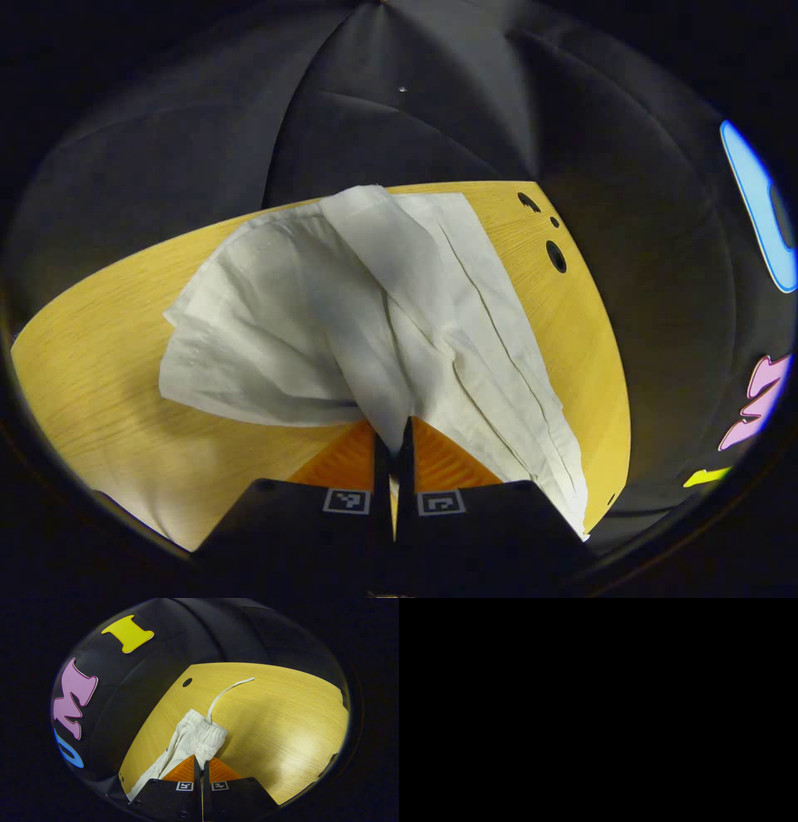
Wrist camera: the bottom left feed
What's the as-the-crow-flies distance from the wooden table at 280,716 to the white drawstring at 214,702?
1: 16.3cm 2: 3.9cm 3: 33.2cm 4: 8.0cm
Answer: 1
Measure the straight-line distance from the point at 236,681 to the point at 225,682.
1: 3.7cm 2: 2.2cm 3: 1.3cm
Answer: 1
Along the viewing direction, how far away is the white drawstring at 214,702?
1: 14.7cm 2: 8.5cm 3: 25.4cm
Answer: 3
How far is the point at 191,702 from the point at 196,756?
1: 11.8cm 2: 22.0cm 3: 6.3cm
Answer: 2
Which is further into the scene, the wooden table at 280,716 or the point at 225,682?
1: the point at 225,682 2: the wooden table at 280,716
Answer: 1
Give me the depth of the point at 218,659.
1: 36.6cm 2: 52.8cm
Answer: 2
Range to the point at 165,720?
1: 36.5cm 2: 74.7cm
Answer: 1
I need the actual distance from the point at 218,659 to the point at 244,735, not the on-screen one.
1: 55.3cm 2: 77.6cm 3: 39.4cm
Answer: 1
